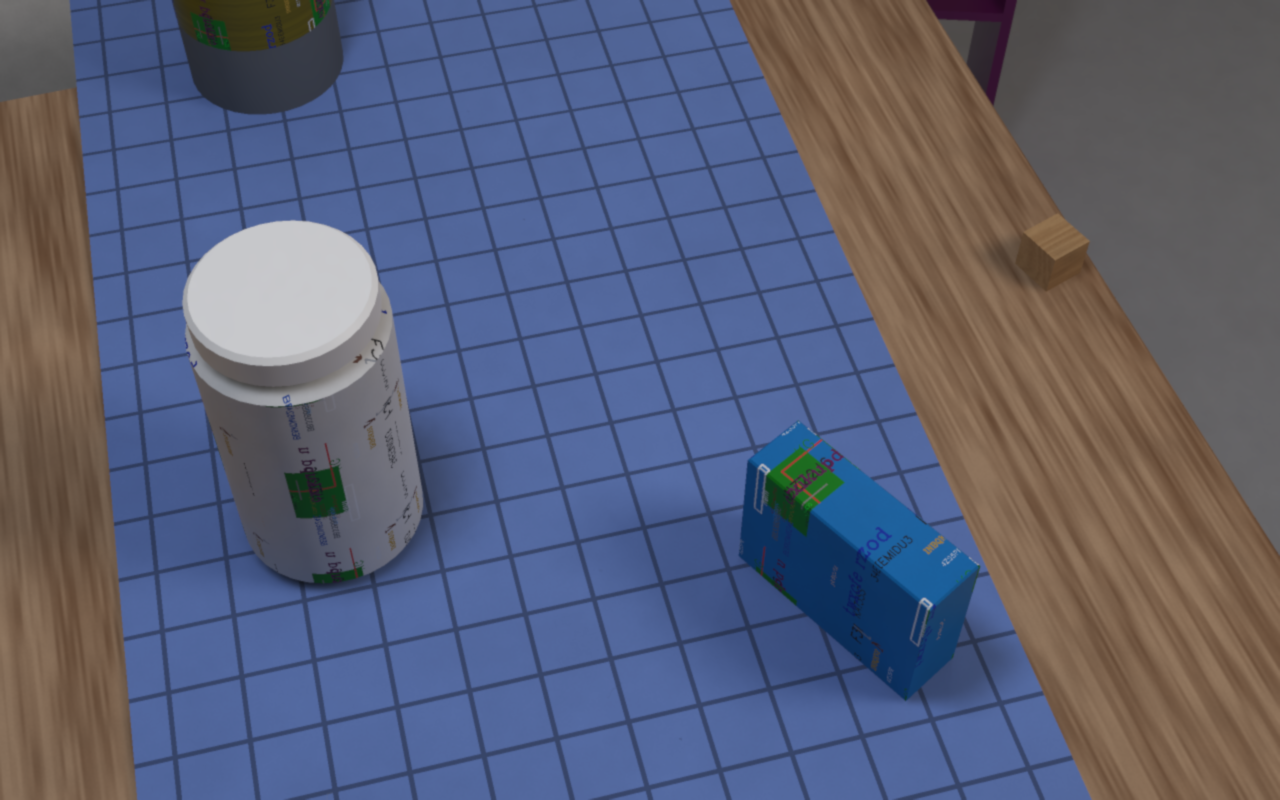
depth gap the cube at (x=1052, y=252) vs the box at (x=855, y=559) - 150 millimetres
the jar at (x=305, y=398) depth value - 575 millimetres
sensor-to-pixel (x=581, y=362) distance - 740 millimetres
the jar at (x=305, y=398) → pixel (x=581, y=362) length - 187 millimetres
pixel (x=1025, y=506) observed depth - 698 millimetres
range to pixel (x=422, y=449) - 711 millimetres
